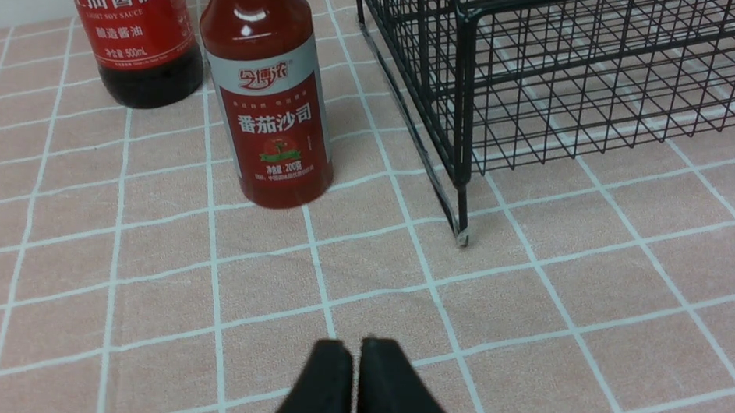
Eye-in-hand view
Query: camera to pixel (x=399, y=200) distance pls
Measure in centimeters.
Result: 36.3
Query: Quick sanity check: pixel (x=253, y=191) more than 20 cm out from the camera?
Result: Yes
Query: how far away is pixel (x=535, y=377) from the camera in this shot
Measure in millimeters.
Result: 278
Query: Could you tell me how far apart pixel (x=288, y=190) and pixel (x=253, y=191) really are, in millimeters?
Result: 19
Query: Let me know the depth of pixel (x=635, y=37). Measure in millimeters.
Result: 465
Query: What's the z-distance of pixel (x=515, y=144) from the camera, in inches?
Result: 15.1
